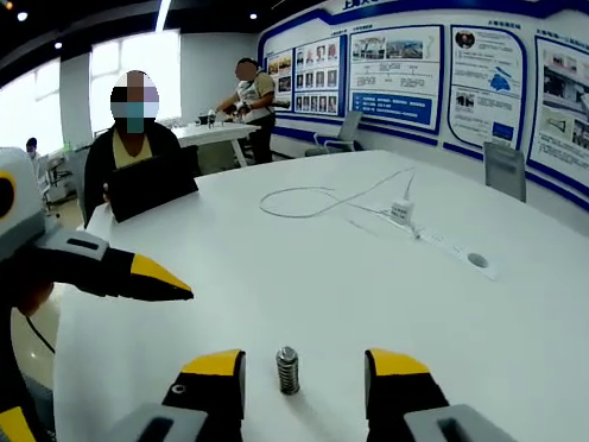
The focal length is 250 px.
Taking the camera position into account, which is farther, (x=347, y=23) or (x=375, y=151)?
(x=347, y=23)

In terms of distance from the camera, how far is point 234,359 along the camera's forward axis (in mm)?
90

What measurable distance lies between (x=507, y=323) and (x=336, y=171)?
0.62m

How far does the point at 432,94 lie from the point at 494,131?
26.02 inches

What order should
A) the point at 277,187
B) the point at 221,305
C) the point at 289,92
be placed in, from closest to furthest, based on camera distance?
the point at 221,305, the point at 277,187, the point at 289,92

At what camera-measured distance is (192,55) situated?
3656 millimetres

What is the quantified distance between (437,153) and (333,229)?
81.57 inches

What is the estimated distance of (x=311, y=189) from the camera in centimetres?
59.9

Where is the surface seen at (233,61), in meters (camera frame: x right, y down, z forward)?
(-1.234, -3.165, 4.108)

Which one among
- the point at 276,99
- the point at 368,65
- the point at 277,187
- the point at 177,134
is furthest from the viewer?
the point at 276,99

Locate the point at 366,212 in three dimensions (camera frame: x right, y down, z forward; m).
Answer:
(0.143, -0.019, 0.486)

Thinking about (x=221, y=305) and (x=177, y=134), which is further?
(x=177, y=134)

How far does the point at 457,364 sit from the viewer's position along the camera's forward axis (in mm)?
175

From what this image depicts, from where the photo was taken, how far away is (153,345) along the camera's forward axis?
20.6 centimetres

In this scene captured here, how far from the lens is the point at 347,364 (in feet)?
0.64

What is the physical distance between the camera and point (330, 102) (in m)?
2.99

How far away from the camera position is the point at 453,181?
73.4cm

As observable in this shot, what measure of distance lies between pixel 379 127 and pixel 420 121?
1.770 feet

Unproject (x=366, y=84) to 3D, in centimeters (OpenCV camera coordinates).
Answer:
(77.5, -152.4, 240.2)

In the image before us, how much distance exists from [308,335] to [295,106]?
3.95 metres

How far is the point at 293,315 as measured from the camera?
0.25 meters

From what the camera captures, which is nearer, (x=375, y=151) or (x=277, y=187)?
(x=277, y=187)

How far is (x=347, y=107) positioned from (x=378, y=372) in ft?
10.22
